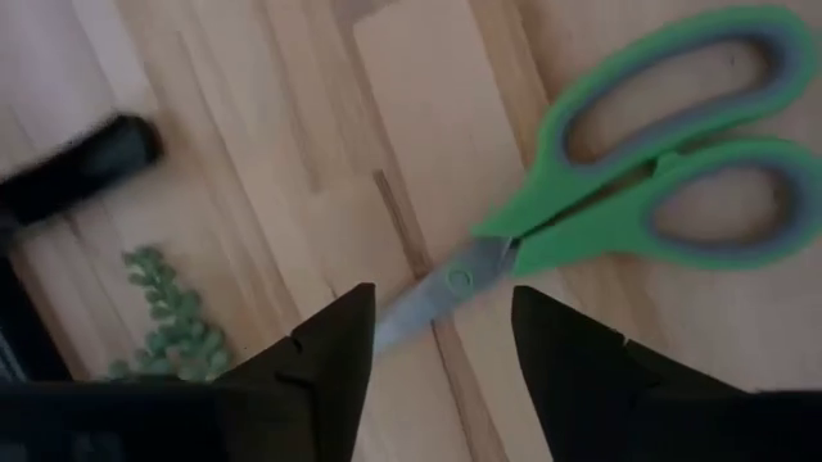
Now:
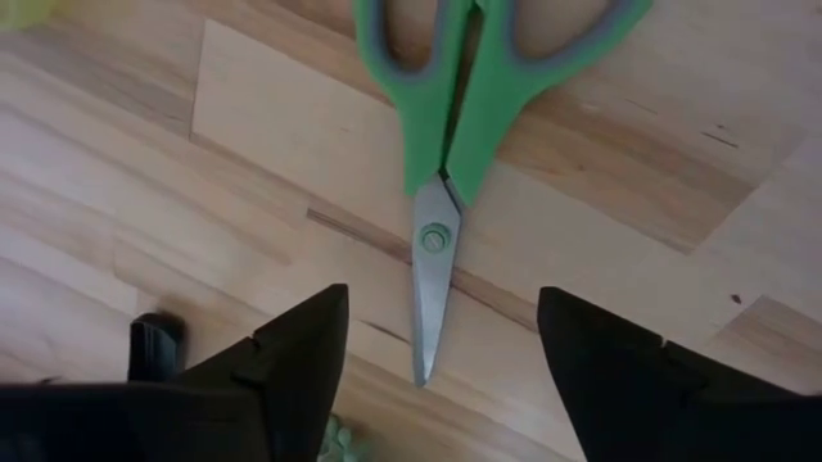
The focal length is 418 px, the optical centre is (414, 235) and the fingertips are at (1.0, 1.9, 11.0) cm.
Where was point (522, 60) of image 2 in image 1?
[646, 224]
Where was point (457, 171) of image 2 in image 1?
[527, 252]
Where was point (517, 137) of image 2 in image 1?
[586, 265]
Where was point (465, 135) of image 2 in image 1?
[554, 235]
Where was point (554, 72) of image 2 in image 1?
[652, 247]
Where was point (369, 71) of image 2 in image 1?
[542, 131]
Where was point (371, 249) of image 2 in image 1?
[399, 242]
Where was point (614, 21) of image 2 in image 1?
[723, 254]
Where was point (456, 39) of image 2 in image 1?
[620, 171]
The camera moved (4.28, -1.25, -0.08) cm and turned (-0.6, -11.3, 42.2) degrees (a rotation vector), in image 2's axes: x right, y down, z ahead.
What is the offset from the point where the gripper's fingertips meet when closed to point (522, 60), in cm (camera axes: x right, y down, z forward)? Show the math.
Same point in image 1: (646, 224)
Lens distortion: small
Without the rotation = (646, 224) rotated by (0.6, 11.3, -42.2) degrees = (679, 13)
Disparity in x = 679 - 522 = 157 px
Pixels from centre = 679 - 414 = 265 px
Depth = (focal length * move right - pixels from centre * move ahead) / disparity = (418 * 4.28 - 265 * (-0.08)) / 157 = (1789.04 - (-21.2)) / 157 = 1810.24 / 157 = 11.5 cm
Right of the camera = (x - centre x) * depth / focal length = (522 - 414) * 11.5 / 418 = 3.0 cm
Down from the camera = (y - centre y) * depth / focal length = (60 - 235) * 11.5 / 418 = -4.8 cm
From the fingertips = (right, down, depth) - fingertips = (3.0, -4.8, 11.5) - (1.0, 1.9, 11.0) = (2.0, -6.7, 0.5) cm
Between the fingers? no
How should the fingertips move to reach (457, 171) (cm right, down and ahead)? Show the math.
Same point in image 1: (527, 252)
Lens distortion: small
Without the rotation = (527, 252) rotated by (0.6, 11.3, -42.2) degrees = (593, 132)
Disparity in x = 593 - 457 = 136 px
Pixels from centre = 593 - 414 = 179 px
Depth = (focal length * move right - pixels from centre * move ahead) / disparity = (418 * 4.28 - 179 * (-0.08)) / 136 = (1789.04 - (-14.32)) / 136 = 1803.36 / 136 = 13.3 cm
Right of the camera = (x - centre x) * depth / focal length = (457 - 414) * 13.3 / 418 = 1.4 cm
Down from the camera = (y - centre y) * depth / focal length = (171 - 235) * 13.3 / 418 = -2.0 cm
From the fingertips = (right, down, depth) - fingertips = (1.4, -2.0, 13.3) - (1.0, 1.9, 11.0) = (0.4, -3.9, 2.3) cm
Between the fingers? no
